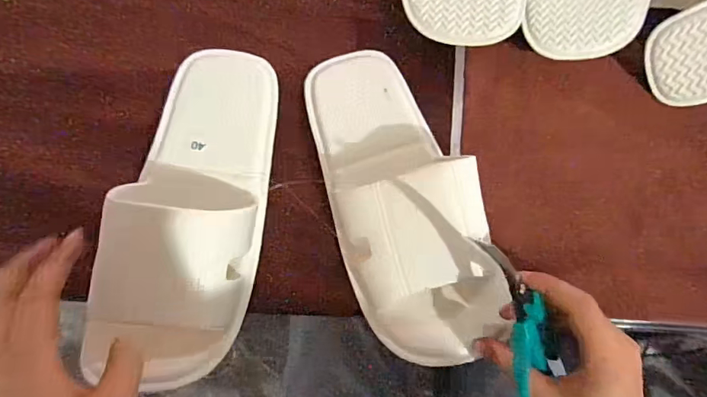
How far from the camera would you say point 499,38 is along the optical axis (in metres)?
0.412

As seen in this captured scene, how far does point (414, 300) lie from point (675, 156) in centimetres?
29.6

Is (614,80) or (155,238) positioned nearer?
(155,238)

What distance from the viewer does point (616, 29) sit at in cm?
41.5

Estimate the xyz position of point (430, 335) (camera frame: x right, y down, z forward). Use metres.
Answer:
(0.056, 0.101, 0.348)

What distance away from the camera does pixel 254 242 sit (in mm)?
382

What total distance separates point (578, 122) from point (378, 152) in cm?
20.0

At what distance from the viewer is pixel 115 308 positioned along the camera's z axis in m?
0.330

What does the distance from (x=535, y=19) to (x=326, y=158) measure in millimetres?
228

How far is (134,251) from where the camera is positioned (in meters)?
0.337

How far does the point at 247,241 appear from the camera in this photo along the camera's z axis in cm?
37.0

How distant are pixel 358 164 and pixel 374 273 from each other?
0.099m

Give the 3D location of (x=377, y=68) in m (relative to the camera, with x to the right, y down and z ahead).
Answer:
(0.022, -0.117, 0.424)

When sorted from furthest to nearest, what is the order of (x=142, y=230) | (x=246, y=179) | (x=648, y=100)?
(x=648, y=100)
(x=246, y=179)
(x=142, y=230)

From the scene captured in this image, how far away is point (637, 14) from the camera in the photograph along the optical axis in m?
0.414

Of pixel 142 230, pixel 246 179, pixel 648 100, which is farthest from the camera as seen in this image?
pixel 648 100

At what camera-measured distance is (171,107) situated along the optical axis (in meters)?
0.399

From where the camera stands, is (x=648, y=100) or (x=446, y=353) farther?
(x=648, y=100)

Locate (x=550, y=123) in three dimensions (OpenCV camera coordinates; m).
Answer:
(0.189, -0.072, 0.452)

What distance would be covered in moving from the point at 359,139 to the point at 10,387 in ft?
0.943

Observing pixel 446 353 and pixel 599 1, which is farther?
pixel 599 1

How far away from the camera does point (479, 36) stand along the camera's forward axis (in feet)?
1.353

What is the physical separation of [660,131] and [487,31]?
19.1 cm
